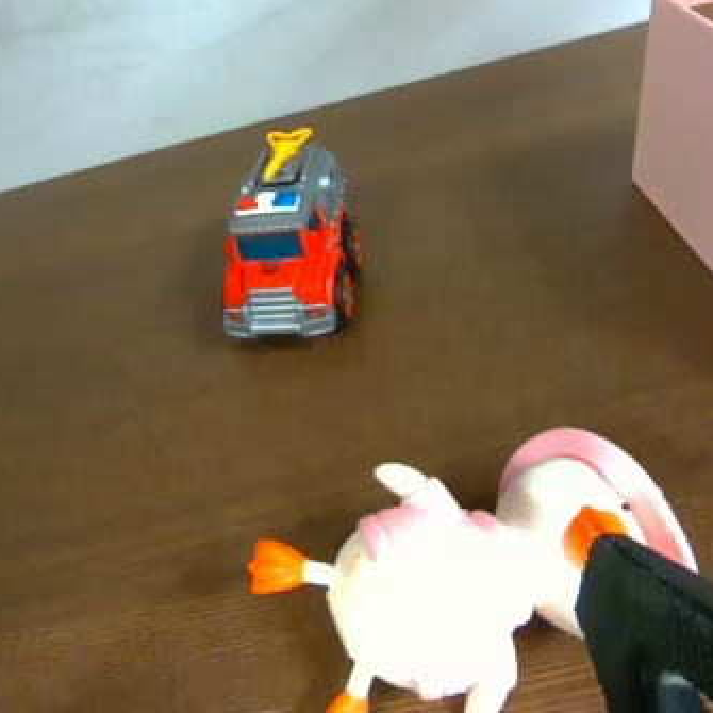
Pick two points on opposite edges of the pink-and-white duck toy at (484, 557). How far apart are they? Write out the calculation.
True span ≈ 10.2 cm
Endpoints: (344, 647), (635, 462)
Span in the image = √((635 − 344)² + (647 − 462)²) = 345 px
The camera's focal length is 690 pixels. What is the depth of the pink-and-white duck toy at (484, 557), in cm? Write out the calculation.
Depth = focal length × true span ÷ span in the image = 690 × 10.2 ÷ 345 = 20.4 cm
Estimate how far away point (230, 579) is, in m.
0.258
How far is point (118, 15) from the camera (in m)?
0.531
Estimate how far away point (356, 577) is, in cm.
19.9
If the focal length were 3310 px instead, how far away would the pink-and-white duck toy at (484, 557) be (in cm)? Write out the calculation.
Depth = focal length × true span ÷ span in the image = 3310 × 10.2 ÷ 345 = 97.9 cm
